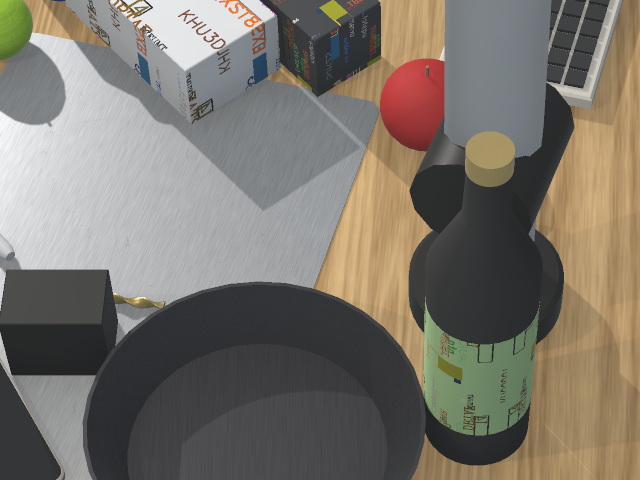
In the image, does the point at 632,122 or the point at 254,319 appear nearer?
the point at 254,319

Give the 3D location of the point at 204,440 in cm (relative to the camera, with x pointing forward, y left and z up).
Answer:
(146.7, 8.3, -14.4)

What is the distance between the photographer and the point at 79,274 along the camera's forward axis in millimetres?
1484

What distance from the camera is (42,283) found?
1.480 metres

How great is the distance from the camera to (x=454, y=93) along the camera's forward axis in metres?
1.334

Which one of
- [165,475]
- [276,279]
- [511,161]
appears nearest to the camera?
[511,161]

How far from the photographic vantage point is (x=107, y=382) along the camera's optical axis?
1460 mm

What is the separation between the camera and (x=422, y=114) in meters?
1.584

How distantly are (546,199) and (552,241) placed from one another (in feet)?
0.137

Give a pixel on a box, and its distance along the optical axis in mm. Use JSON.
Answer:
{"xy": [57, 321], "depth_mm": 1459}

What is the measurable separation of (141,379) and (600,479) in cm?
33.7

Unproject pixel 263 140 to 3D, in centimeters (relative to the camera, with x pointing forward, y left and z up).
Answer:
(164.5, 4.5, 8.0)

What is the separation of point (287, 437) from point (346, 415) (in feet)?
0.151

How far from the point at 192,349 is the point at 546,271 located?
268 millimetres

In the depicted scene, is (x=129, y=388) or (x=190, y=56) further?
(x=190, y=56)

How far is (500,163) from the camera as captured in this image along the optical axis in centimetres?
123.2

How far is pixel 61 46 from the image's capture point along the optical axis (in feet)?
5.628

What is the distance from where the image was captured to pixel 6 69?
1.701 metres
